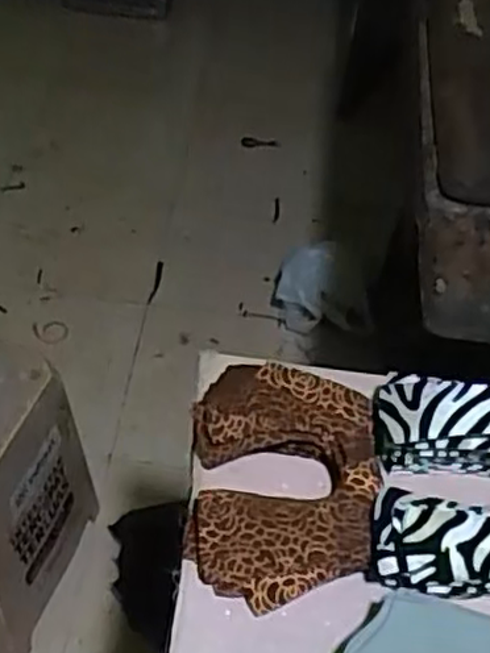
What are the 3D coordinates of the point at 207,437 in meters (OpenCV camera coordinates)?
(-0.029, 0.085, 0.621)

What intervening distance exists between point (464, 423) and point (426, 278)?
23.0 cm

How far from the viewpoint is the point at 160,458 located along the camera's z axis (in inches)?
56.91

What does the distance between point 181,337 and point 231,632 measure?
1.112 meters

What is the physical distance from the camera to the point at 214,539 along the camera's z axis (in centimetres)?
56.1

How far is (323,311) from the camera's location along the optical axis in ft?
5.355

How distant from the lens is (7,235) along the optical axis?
73.00 inches

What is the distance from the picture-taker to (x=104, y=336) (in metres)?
1.621

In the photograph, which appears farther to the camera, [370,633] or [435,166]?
[435,166]

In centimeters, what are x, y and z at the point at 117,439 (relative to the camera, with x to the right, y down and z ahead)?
(-23.1, 20.6, 148.3)

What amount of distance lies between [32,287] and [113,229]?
0.237 m

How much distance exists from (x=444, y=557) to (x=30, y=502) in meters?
0.702

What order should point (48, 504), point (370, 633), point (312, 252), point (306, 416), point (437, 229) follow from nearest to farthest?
point (370, 633), point (306, 416), point (437, 229), point (48, 504), point (312, 252)

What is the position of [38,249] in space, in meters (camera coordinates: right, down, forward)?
(-0.455, -0.166, 1.831)

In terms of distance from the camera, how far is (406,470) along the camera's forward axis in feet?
2.068

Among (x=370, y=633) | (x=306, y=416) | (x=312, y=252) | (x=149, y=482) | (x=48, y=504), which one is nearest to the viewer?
(x=370, y=633)

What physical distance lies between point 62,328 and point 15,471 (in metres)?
0.612

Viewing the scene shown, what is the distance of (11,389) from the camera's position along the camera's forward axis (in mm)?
1061

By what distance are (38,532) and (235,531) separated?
0.660 meters

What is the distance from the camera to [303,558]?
21.61 inches

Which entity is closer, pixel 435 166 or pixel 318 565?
pixel 318 565

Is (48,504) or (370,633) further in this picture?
(48,504)

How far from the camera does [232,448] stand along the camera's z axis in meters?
0.617
